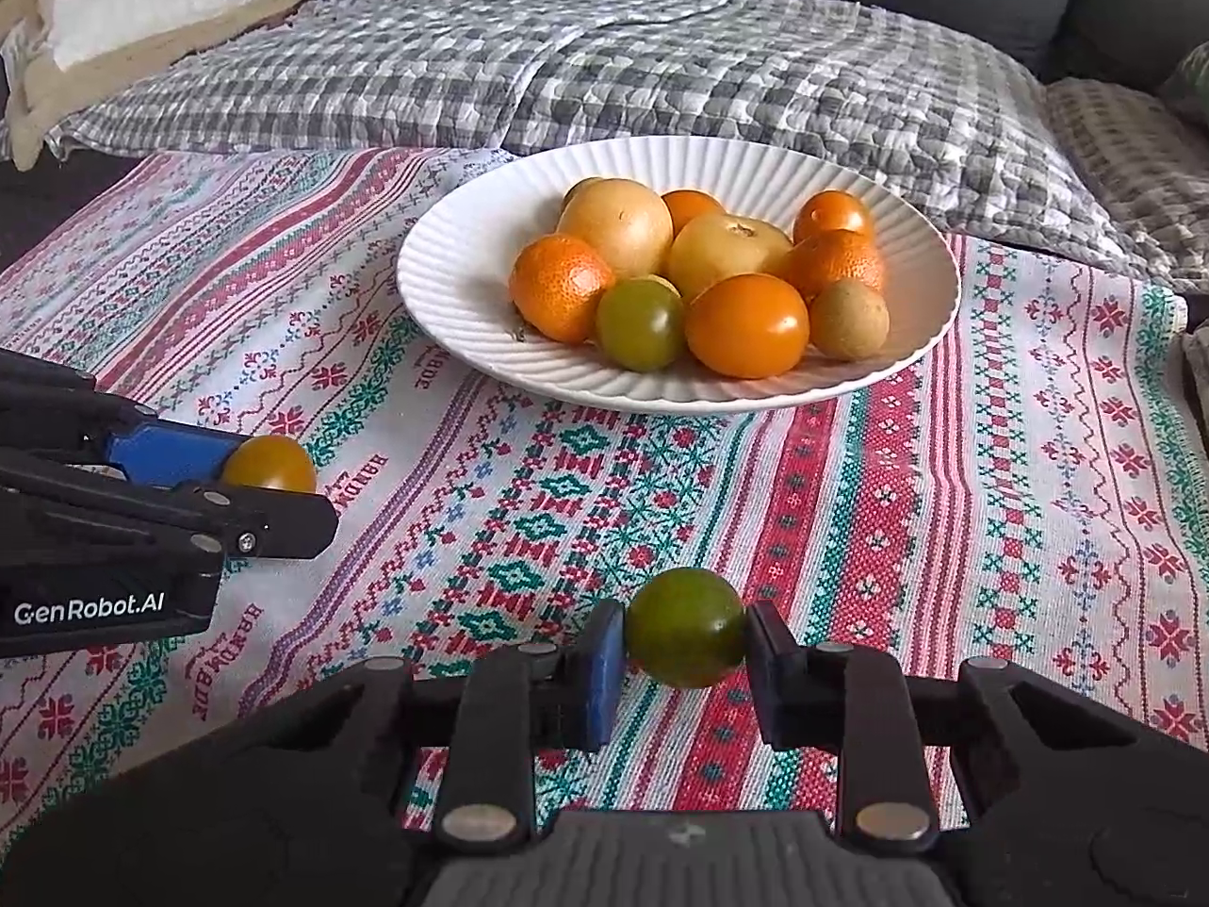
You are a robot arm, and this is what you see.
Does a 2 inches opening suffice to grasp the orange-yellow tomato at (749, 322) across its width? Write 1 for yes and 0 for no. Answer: 1
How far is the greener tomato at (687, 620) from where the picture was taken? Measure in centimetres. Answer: It's roughly 13.1 centimetres from the lens.
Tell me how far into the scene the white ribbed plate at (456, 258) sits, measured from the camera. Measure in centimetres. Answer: It's roughly 25.6 centimetres from the lens.
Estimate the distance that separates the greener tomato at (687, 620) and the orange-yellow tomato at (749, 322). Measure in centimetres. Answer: The distance is about 10.2 centimetres.
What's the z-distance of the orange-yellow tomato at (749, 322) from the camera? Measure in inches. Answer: Roughly 8.0 inches.
